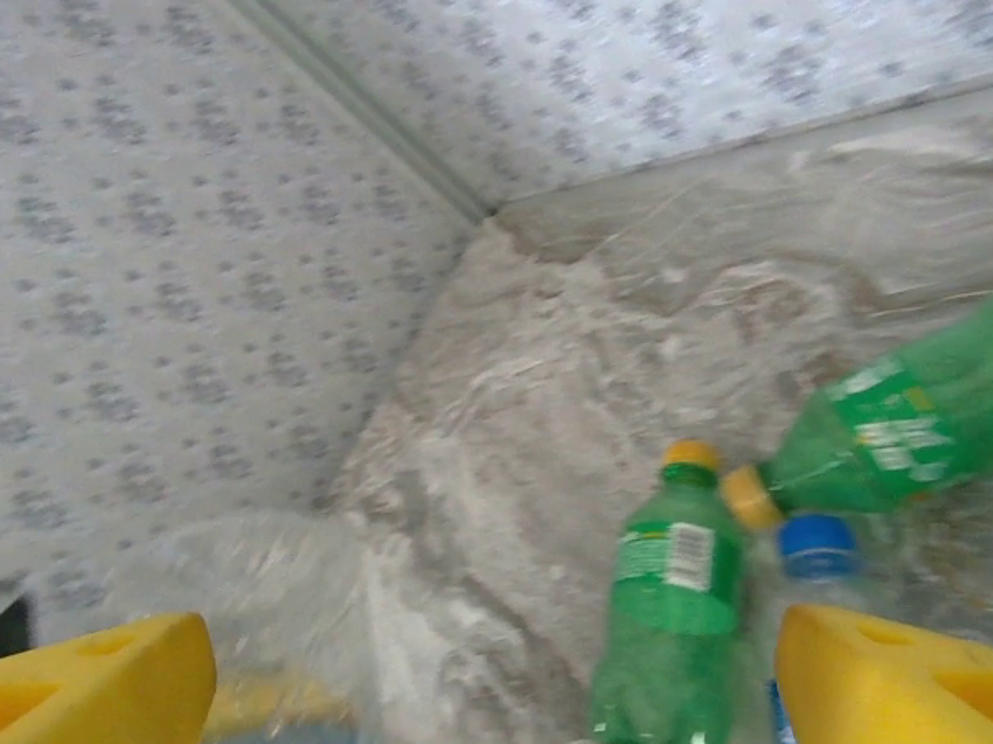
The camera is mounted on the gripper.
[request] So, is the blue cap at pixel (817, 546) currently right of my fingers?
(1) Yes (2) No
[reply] (1) Yes
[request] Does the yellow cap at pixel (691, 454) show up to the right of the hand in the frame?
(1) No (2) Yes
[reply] (2) Yes
